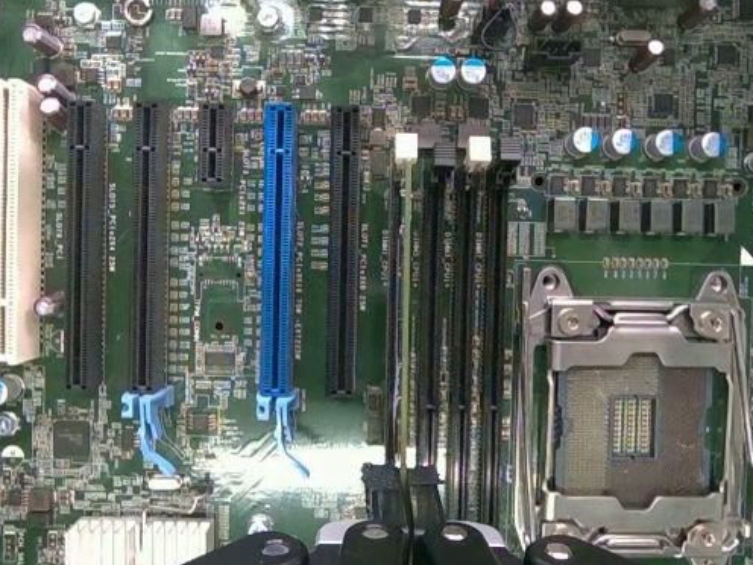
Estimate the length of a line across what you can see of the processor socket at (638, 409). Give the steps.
Physical span ≈ 8.2 cm
Opposite edges: (635, 553), (642, 301)
Apparent span = √((642 − 635)² + (553 − 301)²) = 252 px
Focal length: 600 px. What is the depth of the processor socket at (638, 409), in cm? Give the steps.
Depth = focal length × physical span ÷ apparent span = 600 × 8.2 ÷ 252 = 19.5 cm
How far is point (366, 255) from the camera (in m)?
0.194
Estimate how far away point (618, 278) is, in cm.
19.6
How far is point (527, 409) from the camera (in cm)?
19.4
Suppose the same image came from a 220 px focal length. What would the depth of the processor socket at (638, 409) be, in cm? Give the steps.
Depth = focal length × physical span ÷ apparent span = 220 × 8.2 ÷ 252 = 7.2 cm
